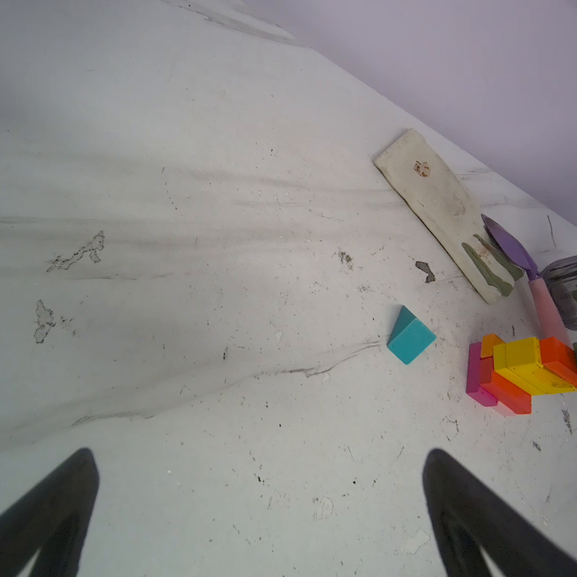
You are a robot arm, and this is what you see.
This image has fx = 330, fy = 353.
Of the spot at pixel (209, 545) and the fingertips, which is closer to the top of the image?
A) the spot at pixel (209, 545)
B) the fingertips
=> B) the fingertips
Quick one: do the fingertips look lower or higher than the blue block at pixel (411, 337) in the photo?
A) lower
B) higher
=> A) lower
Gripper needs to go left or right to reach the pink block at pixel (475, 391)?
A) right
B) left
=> A) right
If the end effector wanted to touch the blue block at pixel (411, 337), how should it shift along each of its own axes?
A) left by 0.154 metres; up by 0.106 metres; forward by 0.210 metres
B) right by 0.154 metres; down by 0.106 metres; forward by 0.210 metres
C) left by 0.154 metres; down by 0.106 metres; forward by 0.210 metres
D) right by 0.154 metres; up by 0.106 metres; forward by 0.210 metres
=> B) right by 0.154 metres; down by 0.106 metres; forward by 0.210 metres
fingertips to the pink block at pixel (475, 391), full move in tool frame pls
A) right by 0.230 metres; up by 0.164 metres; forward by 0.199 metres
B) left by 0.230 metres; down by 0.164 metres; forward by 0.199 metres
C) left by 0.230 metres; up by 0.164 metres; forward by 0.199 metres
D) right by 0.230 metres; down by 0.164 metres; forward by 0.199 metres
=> D) right by 0.230 metres; down by 0.164 metres; forward by 0.199 metres
